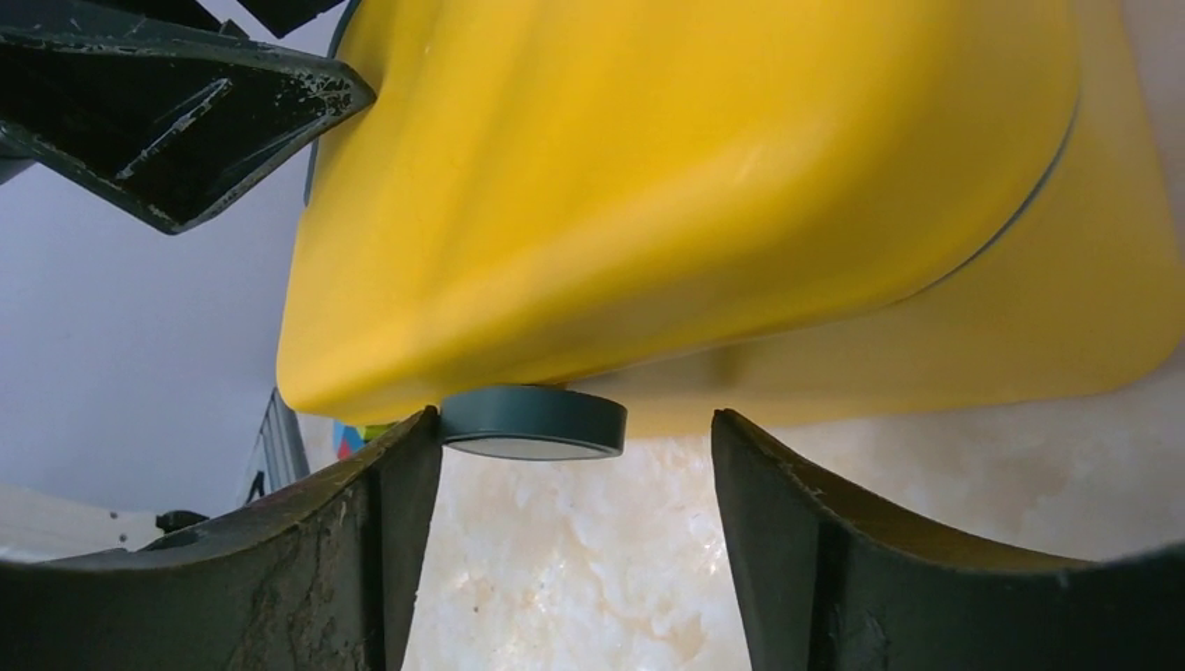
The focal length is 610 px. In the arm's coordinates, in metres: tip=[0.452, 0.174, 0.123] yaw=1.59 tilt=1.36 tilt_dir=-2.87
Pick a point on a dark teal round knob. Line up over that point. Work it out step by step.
Dark teal round knob: at (531, 421)
Spot straight below the gripper: (576, 422)
Error right in the picture ≈ 0.014 m (as if seen from straight overhead; perspective puts the point's pixel left of the landing spot)
Error up in the picture ≈ -0.006 m
Picture right, in the arm's axes = (cos(yaw), sin(yaw)) = (cos(1.59), sin(1.59)) = (-0.019, 1.000)
Picture up, in the arm's axes = (-sin(yaw), cos(yaw)) = (-1.000, -0.019)
Move = error right * picture right + error up * picture up = 0.014 * (-0.019, 1.000) + (-0.006) * (-1.000, -0.019) = (0.006, 0.014) m
Goal = tip + move = (0.452, 0.174) + (0.006, 0.014) = (0.458, 0.188) m
Length of the move = sqrt(0.006^2 + 0.014^2) = 0.015 m
Already lined up (within 0.02 m)? 0.015 < 0.02, so yes
